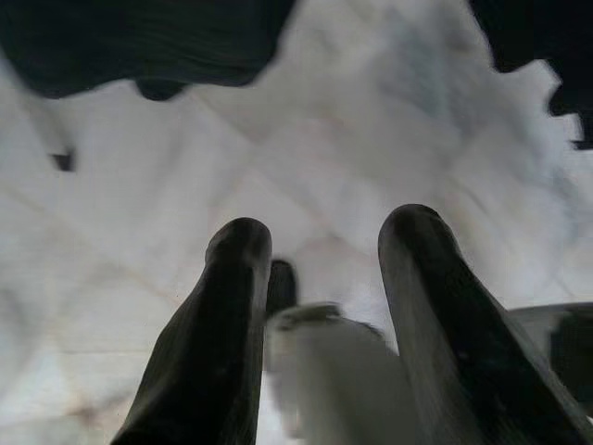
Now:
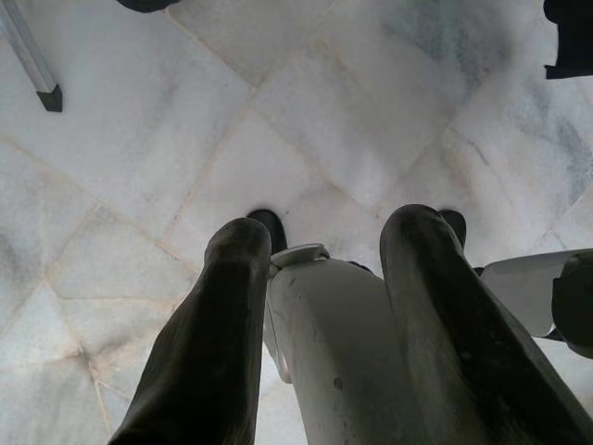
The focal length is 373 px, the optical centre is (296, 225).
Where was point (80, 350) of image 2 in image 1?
[83, 407]
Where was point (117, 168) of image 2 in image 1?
[124, 223]
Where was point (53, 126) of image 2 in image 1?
[64, 185]
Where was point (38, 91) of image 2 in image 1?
[52, 153]
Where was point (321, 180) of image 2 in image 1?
[322, 231]
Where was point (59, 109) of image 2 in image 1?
[71, 169]
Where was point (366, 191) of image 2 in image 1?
[367, 241]
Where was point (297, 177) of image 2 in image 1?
[299, 229]
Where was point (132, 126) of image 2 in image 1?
[139, 183]
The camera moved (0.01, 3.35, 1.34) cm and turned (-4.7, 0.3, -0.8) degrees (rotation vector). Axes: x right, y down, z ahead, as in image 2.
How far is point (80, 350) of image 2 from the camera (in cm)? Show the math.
Same point in image 1: (83, 407)
Lens distortion: small
With the camera's turn undone = (83, 407) rotated by (4.7, -0.3, 0.8) degrees = (86, 368)
Disparity in y = 368 - 350 = 18 px
Pixels from centre = 368 - 225 = 143 px
Depth = (focal length × move down - pixels from centre × move ahead) / disparity = (373 × 3.35 - 143 × 1.34) / 18 = (1249.55 - 191.62) / 18 = 1057.93 / 18 = 58.8 cm
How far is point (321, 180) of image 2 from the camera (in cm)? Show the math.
Same point in image 1: (322, 231)
Lens distortion: small
With the camera's turn undone = (322, 231) rotated by (4.7, -0.3, 0.8) degrees = (320, 201)
Disparity in y = 201 - 180 = 21 px
Pixels from centre = 201 - 225 = -24 px
Depth = (focal length × move down - pixels from centre × move ahead) / disparity = (373 × 3.35 - (-24) × 1.34) / 21 = (1249.55 - (-32.16)) / 21 = 1281.71 / 21 = 61.0 cm
